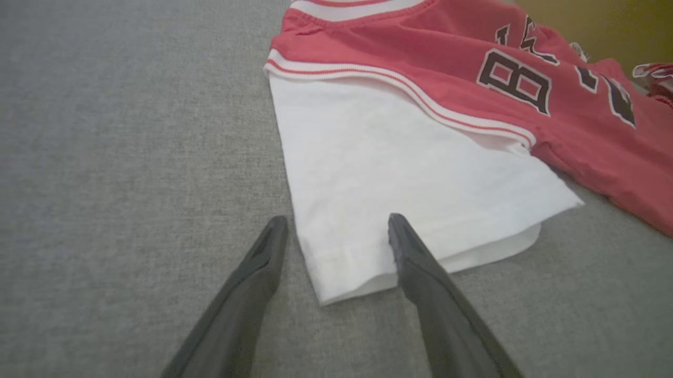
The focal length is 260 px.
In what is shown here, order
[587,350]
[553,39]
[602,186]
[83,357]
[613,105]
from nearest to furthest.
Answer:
[83,357] → [587,350] → [602,186] → [613,105] → [553,39]

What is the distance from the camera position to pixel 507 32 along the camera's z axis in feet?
0.65

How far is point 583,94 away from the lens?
0.598 feet

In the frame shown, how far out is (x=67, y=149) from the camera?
95mm

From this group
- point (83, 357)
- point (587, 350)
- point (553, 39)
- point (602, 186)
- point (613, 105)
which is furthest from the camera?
point (553, 39)

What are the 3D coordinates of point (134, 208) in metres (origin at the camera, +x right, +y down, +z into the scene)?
(-0.072, 0.003, 0.090)

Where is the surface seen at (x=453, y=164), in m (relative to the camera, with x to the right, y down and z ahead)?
(0.059, -0.018, 0.128)

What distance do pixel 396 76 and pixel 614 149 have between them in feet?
0.61

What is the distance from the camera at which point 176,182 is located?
99mm

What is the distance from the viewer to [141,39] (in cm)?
13.9

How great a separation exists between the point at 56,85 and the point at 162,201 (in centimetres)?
8.5

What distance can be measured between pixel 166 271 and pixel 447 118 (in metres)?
0.15

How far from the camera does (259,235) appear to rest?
3.77 inches

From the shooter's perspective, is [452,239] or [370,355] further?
[452,239]

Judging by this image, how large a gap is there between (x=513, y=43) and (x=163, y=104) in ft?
0.87

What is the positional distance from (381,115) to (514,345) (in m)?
0.12

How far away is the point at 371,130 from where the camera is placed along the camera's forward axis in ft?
0.42

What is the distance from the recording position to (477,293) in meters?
0.10

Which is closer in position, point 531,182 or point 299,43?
point 531,182

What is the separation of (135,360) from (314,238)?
2.55 inches

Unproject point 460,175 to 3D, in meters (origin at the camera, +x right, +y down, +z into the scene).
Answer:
(0.061, -0.012, 0.125)

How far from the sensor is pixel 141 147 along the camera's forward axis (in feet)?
0.34

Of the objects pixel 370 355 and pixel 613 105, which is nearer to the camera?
pixel 370 355
